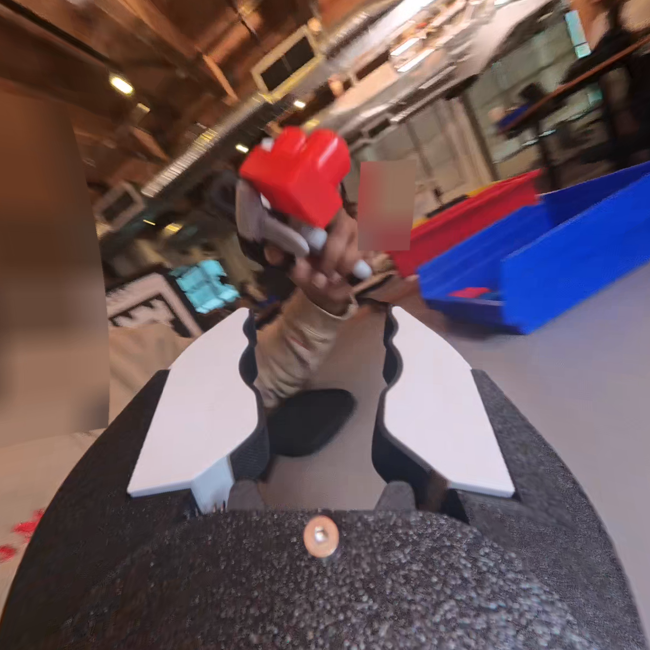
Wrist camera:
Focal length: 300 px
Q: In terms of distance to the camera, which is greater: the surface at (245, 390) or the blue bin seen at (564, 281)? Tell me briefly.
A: It's the blue bin seen at (564, 281).
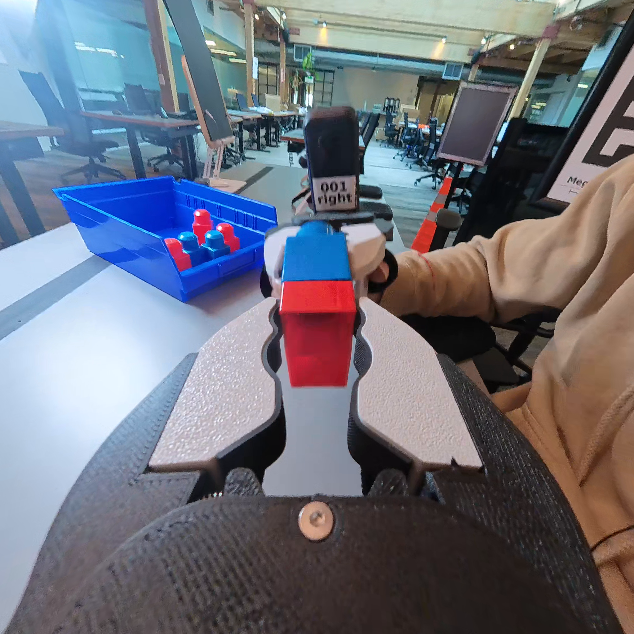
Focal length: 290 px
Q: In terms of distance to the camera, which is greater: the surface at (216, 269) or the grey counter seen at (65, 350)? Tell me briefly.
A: It's the surface at (216, 269).
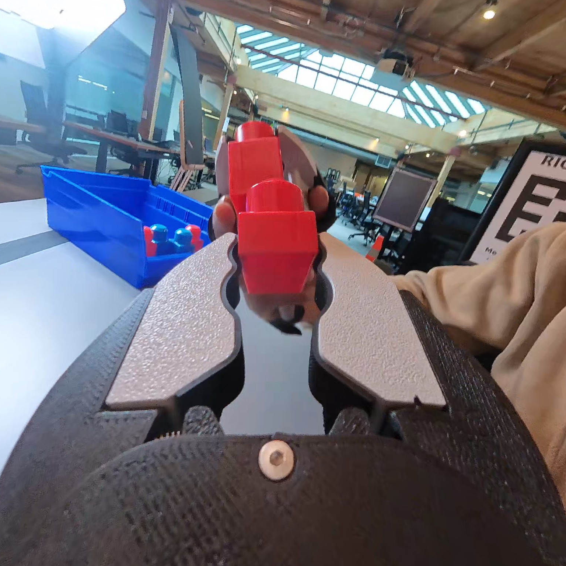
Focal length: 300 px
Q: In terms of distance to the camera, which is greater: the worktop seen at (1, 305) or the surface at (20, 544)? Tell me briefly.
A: It's the worktop seen at (1, 305).
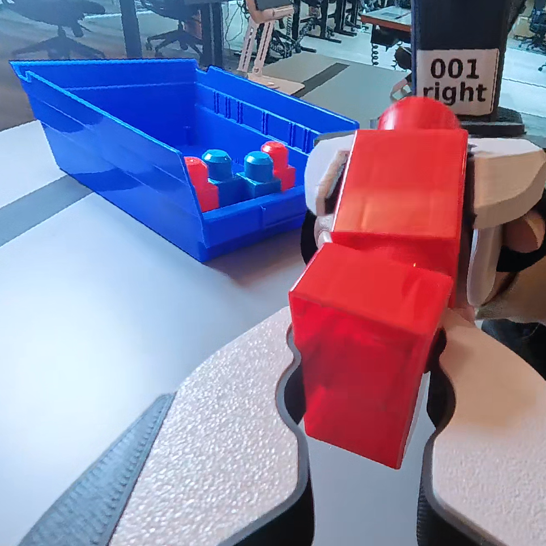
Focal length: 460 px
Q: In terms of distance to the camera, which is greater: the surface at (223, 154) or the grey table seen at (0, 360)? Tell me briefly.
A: It's the surface at (223, 154).
